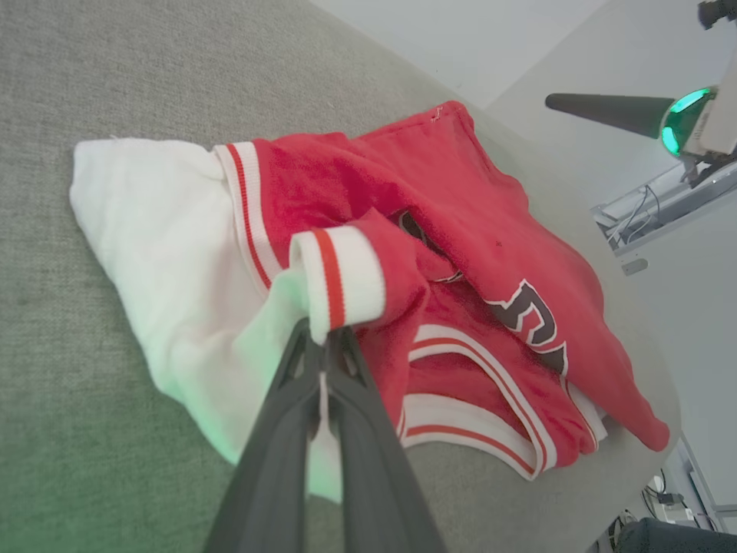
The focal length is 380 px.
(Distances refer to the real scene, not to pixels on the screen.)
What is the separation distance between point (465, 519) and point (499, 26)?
0.662 metres

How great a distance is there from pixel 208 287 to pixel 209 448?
4.8cm

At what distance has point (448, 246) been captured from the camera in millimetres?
206

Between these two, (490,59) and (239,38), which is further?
(490,59)

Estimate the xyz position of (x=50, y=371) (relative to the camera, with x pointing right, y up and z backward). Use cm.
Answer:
(-8.2, -2.5, -8.8)

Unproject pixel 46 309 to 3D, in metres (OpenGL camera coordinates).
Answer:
(-0.086, -0.009, -0.091)

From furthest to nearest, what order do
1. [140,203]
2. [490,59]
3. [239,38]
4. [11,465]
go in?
[490,59] → [239,38] → [140,203] → [11,465]

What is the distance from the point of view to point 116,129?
11.9 centimetres

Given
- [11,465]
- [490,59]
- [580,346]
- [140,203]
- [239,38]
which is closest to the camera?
[11,465]

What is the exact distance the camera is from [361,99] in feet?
0.756

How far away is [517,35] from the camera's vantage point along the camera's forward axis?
2.021 ft

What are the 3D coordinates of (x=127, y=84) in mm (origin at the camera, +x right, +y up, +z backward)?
(-89, 71, -127)

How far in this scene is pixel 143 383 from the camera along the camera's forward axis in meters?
0.101

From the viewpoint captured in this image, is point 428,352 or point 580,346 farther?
point 580,346

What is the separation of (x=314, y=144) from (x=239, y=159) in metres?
0.038

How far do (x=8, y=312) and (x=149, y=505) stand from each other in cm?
6.2

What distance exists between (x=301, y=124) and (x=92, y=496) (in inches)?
6.54

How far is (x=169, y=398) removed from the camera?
4.09 inches

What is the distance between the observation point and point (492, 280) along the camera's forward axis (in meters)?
0.221

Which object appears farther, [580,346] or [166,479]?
[580,346]

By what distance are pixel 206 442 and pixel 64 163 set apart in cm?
9.6

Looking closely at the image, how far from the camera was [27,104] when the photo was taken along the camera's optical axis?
0.340ft

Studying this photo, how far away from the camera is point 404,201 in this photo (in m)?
0.187
